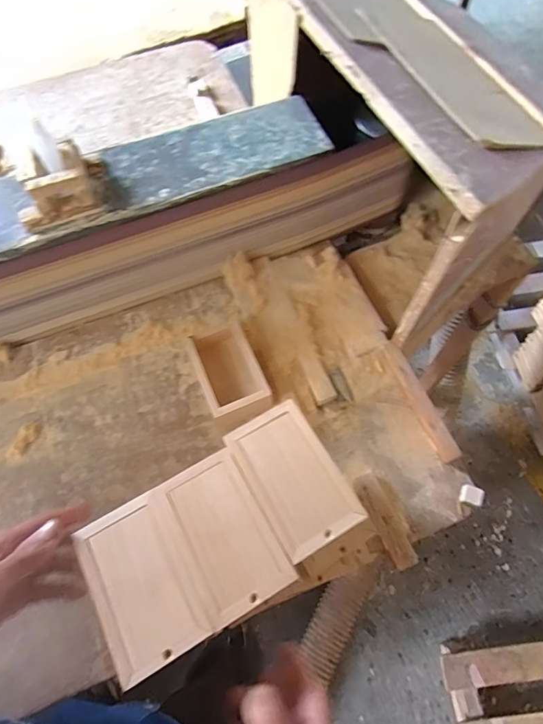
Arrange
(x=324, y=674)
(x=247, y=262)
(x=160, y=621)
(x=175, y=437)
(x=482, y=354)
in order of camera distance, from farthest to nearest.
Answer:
1. (x=482, y=354)
2. (x=324, y=674)
3. (x=247, y=262)
4. (x=175, y=437)
5. (x=160, y=621)

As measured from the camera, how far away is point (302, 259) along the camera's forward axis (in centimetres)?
64.4

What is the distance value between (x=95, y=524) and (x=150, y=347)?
28.6 centimetres

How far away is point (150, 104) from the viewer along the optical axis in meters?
0.773

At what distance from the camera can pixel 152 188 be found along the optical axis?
51.8cm

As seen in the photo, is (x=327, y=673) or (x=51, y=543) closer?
(x=51, y=543)

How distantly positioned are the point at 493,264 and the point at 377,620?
0.983 metres

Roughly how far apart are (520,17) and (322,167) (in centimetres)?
224.5

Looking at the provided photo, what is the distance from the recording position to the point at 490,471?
1.253 m

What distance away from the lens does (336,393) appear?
562 mm

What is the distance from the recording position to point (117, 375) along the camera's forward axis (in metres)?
0.596

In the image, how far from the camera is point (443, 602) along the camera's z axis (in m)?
1.144

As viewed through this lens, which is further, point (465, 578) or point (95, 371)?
point (465, 578)

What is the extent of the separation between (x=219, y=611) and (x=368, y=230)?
0.604 meters

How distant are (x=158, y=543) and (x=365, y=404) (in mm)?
307

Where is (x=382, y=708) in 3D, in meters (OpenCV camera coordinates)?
(0.278, 0.865, 1.068)

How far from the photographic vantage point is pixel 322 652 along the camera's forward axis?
41.77 inches

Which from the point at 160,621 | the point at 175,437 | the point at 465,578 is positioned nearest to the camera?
the point at 160,621

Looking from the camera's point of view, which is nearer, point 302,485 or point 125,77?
point 302,485

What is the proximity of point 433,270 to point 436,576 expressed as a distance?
104.1 cm

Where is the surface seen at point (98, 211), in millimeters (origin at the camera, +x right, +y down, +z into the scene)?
(-204, -178, 504)

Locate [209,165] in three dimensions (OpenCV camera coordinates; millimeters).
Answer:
(-77, -244, 527)

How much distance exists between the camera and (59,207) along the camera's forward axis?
0.487 metres
